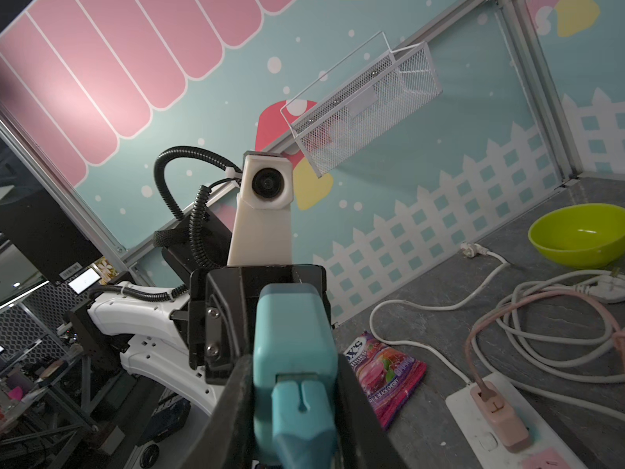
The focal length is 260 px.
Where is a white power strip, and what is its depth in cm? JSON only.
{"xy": [547, 455], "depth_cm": 25.6}
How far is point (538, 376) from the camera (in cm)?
33.4
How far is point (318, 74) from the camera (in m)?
0.567
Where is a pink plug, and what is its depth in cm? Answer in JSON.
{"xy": [511, 430], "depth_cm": 26.1}
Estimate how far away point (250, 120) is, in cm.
59.2
